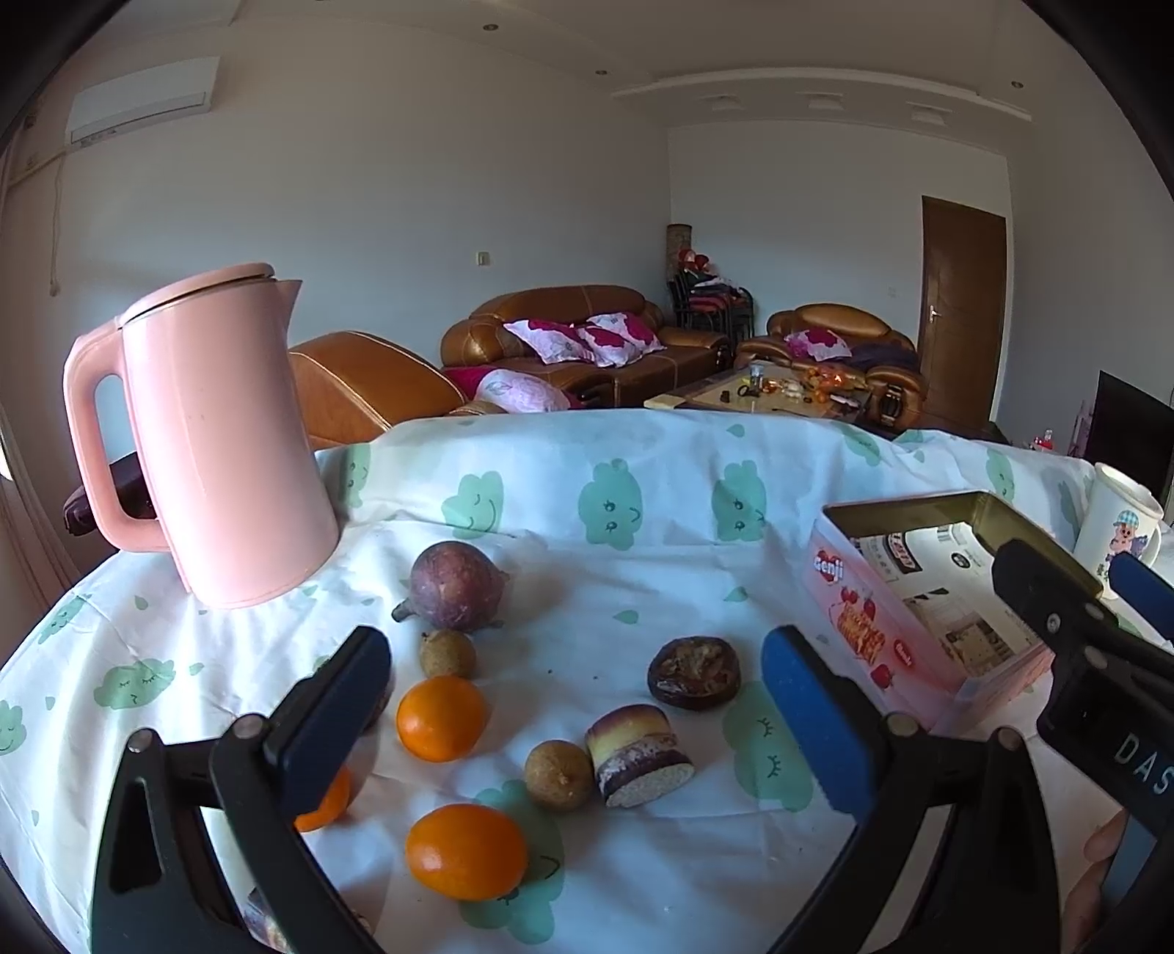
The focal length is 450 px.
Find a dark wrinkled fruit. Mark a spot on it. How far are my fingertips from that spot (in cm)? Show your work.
Where the fingertips would meet: at (572, 618), depth ≈ 13.1 cm
Dark wrinkled fruit: at (454, 584), depth ≈ 20.4 cm
Forward = object depth − fingertip depth = 20.4 − 13.1 = 7.3 cm
Right of the fingertips ≈ -5.6 cm
Down from the fingertips ≈ 0.4 cm
Distance = √(forward² + right² + down²) = √(7.3² + (-5.6)² + 0.4²) = 9.2 cm
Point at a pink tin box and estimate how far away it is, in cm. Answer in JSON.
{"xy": [899, 574], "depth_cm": 24.2}
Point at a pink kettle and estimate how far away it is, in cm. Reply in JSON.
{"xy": [246, 521], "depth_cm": 23.1}
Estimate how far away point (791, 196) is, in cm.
319.5
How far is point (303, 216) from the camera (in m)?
1.584
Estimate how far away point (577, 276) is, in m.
3.227
